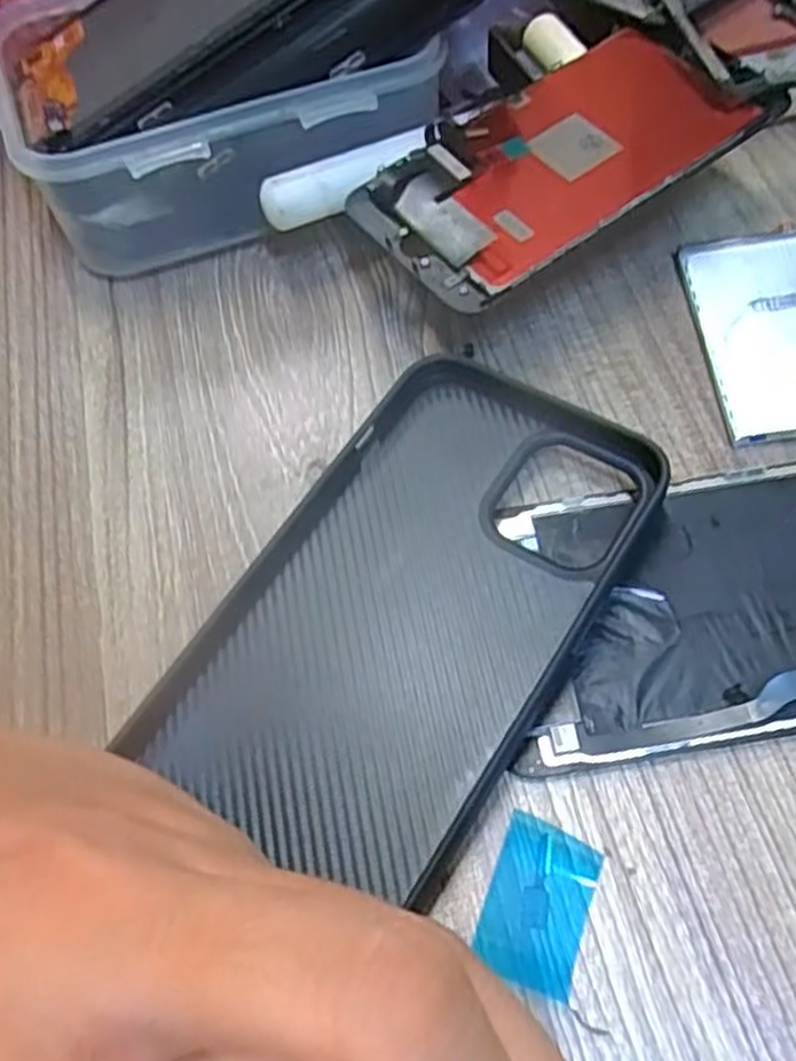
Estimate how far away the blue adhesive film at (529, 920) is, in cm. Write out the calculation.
Opposite edges: (565, 831), (517, 988)
Physical size ≈ 3.7 cm
Size in pixels = √((565 − 517)² + (988 − 831)²) = 164 px
Focal length ≈ 840 px
Depth = focal length × physical size ÷ size in pixels = 840 × 3.7 ÷ 164 = 19.0 cm
